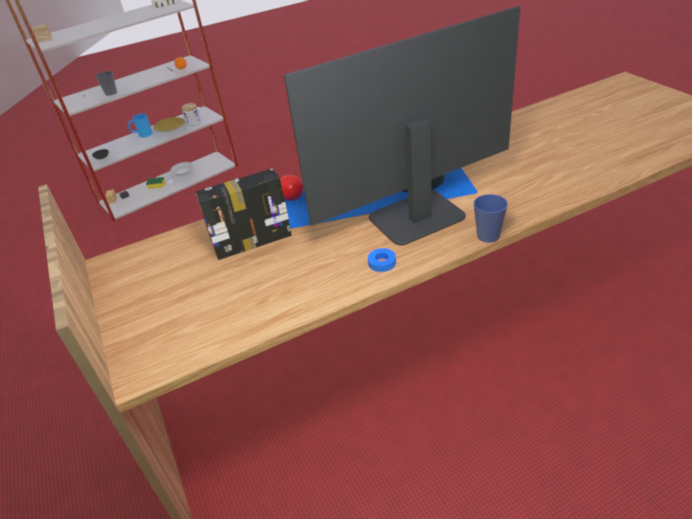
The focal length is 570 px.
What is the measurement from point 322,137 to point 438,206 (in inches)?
17.07

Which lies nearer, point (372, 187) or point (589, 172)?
point (372, 187)

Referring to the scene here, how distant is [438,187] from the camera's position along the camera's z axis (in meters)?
1.62

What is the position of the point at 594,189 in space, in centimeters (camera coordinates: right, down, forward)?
(67.2, -18.8, 153.2)

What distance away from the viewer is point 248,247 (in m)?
1.48

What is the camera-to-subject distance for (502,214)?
1.35 metres

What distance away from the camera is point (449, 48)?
1278mm

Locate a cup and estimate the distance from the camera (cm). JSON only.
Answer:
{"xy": [490, 221], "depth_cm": 135.3}

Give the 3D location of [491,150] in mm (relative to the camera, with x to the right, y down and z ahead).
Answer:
(388, -292, 1511)

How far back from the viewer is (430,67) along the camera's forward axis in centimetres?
128.1

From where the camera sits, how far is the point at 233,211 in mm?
1400

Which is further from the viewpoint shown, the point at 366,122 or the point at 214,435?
the point at 214,435

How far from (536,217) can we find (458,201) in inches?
8.34

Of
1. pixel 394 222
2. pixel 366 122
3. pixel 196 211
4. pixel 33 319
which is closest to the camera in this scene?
pixel 366 122

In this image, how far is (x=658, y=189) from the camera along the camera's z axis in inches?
102.57

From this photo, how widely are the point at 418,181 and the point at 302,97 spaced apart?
1.268 feet

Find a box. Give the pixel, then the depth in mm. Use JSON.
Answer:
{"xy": [245, 213], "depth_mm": 1417}

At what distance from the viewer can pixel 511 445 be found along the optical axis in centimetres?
168.2

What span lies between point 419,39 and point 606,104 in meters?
0.99

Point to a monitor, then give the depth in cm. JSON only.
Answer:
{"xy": [404, 122], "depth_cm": 132.7}
